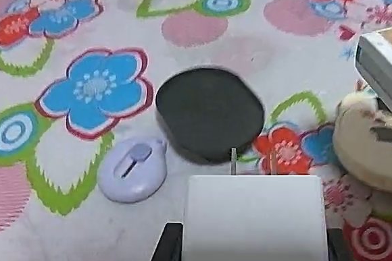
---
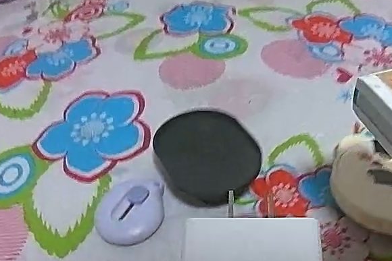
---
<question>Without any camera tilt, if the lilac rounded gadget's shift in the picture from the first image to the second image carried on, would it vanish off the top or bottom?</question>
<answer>bottom</answer>
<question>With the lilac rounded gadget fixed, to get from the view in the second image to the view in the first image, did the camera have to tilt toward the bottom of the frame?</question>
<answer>yes</answer>
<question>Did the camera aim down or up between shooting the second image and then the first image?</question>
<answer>down</answer>
